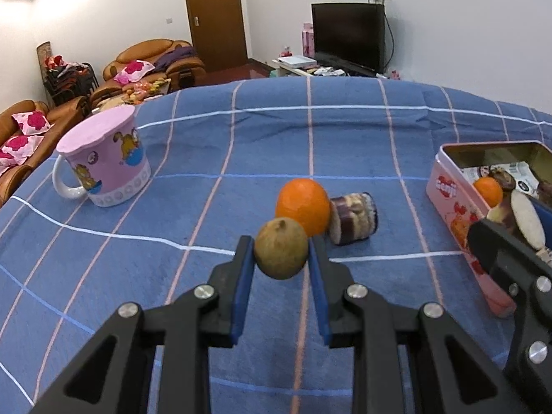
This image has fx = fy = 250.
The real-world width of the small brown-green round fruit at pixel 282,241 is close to 24 mm.
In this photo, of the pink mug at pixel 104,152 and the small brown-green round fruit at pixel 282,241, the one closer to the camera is the small brown-green round fruit.
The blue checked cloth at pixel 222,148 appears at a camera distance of 285 mm.
